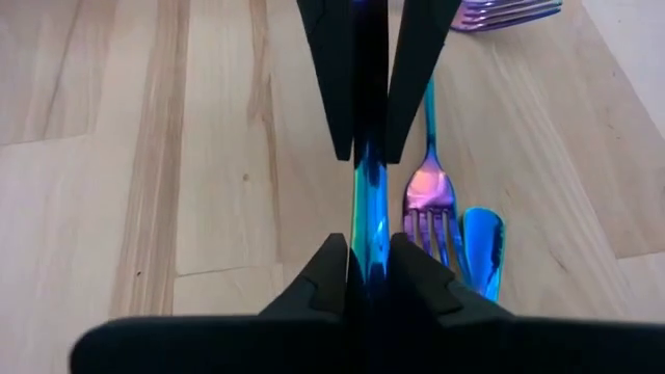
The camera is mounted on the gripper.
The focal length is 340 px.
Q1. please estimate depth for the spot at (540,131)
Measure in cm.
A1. Around 16.5cm.

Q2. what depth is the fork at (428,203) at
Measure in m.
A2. Around 0.149m.

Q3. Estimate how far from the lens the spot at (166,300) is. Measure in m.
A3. Around 0.139m.

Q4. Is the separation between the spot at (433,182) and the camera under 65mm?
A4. No.

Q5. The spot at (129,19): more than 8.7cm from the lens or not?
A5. Yes.

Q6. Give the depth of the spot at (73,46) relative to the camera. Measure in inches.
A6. Around 7.8in.

